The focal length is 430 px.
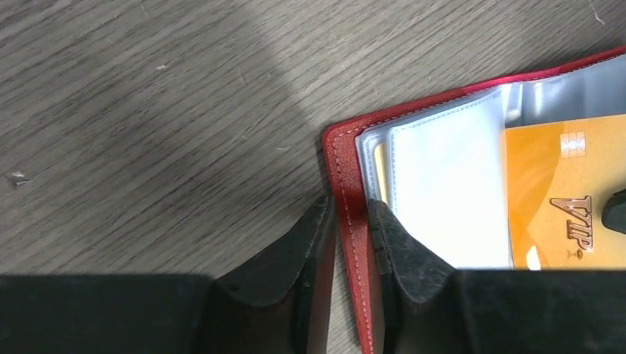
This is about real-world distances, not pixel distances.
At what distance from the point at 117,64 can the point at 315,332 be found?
0.272 feet

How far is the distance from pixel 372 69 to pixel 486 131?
0.054 metres

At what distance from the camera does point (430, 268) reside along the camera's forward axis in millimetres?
84

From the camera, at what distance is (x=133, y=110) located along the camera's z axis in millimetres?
121

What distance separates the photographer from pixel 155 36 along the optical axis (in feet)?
0.379

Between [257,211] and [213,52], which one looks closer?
[213,52]

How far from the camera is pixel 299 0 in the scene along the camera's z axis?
0.125 meters

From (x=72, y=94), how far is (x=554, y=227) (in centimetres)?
18.0

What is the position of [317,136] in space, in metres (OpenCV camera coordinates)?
(0.002, -0.013, 0.142)

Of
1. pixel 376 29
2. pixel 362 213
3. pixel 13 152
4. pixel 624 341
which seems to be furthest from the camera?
pixel 362 213

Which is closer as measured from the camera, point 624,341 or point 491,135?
point 624,341

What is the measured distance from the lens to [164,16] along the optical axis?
115 mm

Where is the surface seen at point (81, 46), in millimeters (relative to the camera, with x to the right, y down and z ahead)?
(-57, -33, 111)

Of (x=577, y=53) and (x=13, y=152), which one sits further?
(x=577, y=53)

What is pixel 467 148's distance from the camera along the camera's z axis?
160mm

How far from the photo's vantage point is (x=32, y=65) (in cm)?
10.9

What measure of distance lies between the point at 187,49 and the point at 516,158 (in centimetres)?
13.0

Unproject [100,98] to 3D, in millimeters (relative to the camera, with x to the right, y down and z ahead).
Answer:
(-55, -21, 117)

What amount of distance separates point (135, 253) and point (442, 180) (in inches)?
4.20

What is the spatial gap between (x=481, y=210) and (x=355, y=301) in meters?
0.063

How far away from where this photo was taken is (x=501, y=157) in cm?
16.8

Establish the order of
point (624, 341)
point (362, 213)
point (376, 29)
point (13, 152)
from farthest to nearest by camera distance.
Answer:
point (362, 213)
point (376, 29)
point (13, 152)
point (624, 341)

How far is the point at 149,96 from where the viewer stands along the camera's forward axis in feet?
0.395
